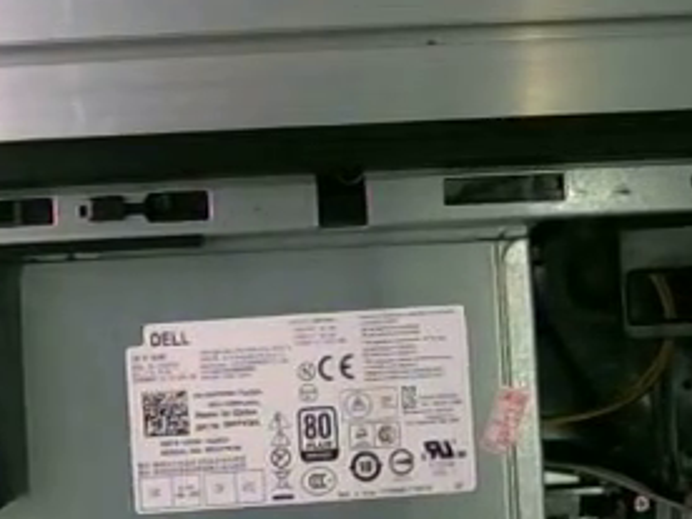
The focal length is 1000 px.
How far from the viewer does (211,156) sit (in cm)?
21.2

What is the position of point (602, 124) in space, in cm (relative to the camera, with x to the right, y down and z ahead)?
(5.5, -2.9, 22.7)

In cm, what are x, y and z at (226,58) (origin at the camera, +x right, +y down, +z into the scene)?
(-4.7, -7.8, 38.7)

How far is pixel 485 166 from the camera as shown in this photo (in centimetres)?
22.4

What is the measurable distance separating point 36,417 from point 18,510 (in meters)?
0.02

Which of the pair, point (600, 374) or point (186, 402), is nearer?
point (186, 402)

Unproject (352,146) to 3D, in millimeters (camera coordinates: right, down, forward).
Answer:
(1, -24, 217)

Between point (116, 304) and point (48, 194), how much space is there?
0.03 m

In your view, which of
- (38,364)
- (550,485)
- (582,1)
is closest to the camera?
(38,364)

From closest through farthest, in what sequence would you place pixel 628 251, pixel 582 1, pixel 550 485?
pixel 628 251
pixel 550 485
pixel 582 1

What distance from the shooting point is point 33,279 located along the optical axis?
21.6cm

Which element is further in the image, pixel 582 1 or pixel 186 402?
pixel 582 1

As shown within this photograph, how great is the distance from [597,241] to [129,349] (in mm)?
230

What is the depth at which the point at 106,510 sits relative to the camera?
21.5cm

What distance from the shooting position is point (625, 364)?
0.39 meters

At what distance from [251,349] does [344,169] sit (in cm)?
4.5

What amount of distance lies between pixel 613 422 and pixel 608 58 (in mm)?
142

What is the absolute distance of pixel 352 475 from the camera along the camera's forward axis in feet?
0.74

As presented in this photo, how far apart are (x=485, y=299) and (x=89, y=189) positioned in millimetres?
92

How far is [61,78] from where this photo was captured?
376mm

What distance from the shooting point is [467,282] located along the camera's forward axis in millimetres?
232

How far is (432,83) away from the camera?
1.314 ft

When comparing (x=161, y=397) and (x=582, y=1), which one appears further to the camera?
(x=582, y=1)
